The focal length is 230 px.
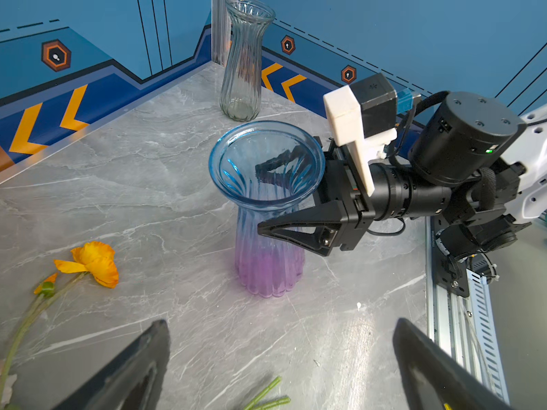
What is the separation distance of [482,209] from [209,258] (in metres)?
0.362

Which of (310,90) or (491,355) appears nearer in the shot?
(491,355)

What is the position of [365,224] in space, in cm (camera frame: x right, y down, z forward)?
(8.4, 1.7, 20.6)

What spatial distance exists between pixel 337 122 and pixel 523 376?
21.21 inches

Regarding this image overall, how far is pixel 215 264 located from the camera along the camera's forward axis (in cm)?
36.7

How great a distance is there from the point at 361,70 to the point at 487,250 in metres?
0.505

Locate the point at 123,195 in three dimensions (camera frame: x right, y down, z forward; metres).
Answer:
(-0.254, -0.015, 0.400)

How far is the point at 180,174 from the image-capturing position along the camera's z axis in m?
0.451

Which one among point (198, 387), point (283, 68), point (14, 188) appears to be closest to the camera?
point (198, 387)

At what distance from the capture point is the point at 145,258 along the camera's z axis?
351 mm

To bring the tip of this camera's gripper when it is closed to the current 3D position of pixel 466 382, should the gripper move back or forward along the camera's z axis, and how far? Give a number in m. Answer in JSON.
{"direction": "back", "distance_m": 0.034}

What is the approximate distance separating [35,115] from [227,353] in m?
0.488

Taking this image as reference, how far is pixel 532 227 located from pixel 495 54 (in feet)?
1.477

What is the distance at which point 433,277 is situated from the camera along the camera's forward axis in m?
0.443

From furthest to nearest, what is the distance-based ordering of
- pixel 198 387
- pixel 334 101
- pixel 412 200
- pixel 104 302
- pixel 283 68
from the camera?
pixel 283 68
pixel 104 302
pixel 198 387
pixel 412 200
pixel 334 101

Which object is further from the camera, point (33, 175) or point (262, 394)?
point (33, 175)

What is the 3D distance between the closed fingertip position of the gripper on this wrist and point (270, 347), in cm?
26.2

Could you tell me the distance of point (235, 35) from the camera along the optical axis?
1.515 feet

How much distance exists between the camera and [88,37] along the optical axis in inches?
16.74

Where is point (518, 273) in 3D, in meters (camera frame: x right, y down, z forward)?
(0.554, 0.145, 0.499)

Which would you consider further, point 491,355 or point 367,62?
point 367,62

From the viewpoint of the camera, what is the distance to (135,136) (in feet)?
1.576

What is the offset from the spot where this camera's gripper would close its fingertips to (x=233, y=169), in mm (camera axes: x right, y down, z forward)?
(-43, -82, 134)

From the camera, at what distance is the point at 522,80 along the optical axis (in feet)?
1.652

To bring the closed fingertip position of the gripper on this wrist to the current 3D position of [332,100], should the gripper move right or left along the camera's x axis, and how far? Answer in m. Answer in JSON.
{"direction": "right", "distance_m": 0.039}

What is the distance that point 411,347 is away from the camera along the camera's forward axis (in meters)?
0.081

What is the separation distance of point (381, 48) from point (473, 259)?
0.524 m
